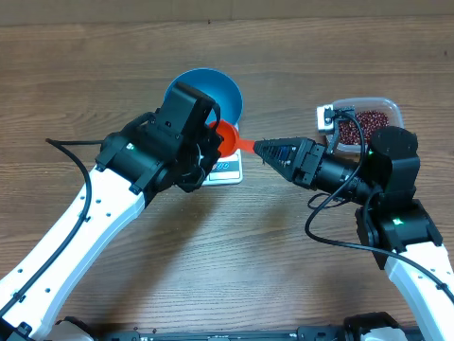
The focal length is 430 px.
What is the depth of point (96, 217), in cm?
44.4
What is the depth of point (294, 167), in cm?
62.1
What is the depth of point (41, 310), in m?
0.401
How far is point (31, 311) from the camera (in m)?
0.397
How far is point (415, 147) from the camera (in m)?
0.539
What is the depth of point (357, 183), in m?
0.615
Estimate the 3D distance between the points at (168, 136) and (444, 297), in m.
0.361
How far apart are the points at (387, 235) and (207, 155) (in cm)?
26.3
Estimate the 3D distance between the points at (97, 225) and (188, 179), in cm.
23.4
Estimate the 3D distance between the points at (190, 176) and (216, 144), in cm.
6.4
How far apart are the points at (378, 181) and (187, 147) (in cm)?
25.7
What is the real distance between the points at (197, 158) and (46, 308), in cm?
29.1
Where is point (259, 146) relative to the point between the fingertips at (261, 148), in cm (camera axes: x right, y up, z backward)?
-0.7, 0.1, 2.8
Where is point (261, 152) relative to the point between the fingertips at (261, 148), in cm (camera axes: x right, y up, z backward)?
-0.5, -0.9, 3.1
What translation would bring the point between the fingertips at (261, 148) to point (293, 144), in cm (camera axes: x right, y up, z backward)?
3.7, 0.2, 6.2
